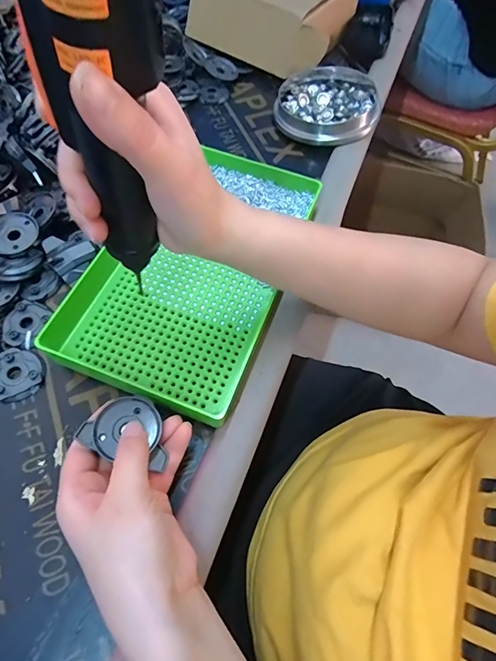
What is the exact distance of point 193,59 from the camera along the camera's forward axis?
482 millimetres

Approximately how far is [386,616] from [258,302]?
24.4 centimetres

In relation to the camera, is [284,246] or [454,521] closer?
[284,246]

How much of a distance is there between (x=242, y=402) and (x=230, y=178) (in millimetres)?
220

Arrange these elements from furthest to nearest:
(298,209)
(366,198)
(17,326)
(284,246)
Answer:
(366,198), (298,209), (17,326), (284,246)

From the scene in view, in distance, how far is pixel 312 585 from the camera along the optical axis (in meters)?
0.296

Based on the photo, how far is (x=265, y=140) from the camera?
452mm

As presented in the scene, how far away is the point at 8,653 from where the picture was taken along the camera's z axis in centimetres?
23.1

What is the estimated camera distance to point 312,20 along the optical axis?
1.464 feet

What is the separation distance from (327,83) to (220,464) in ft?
1.526

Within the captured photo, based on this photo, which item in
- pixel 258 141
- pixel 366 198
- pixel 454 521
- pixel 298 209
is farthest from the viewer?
pixel 366 198

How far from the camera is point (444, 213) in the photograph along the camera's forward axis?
3.635ft

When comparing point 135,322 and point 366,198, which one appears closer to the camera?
point 135,322

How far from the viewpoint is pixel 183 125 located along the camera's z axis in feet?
0.643

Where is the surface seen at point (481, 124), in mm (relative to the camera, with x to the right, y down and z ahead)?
(546, -481, 922)

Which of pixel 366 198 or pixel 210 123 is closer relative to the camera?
pixel 210 123

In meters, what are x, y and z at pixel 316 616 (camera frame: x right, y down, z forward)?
(0.050, 0.208, 0.287)

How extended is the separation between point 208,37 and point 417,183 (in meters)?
0.756

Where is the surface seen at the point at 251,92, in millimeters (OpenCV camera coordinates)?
(4, -298, 493)

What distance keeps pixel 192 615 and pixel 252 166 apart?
35.5 cm

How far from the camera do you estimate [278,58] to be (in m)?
0.483

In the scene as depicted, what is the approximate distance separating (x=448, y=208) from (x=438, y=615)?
106.9cm

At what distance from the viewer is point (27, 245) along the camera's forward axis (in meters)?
0.344
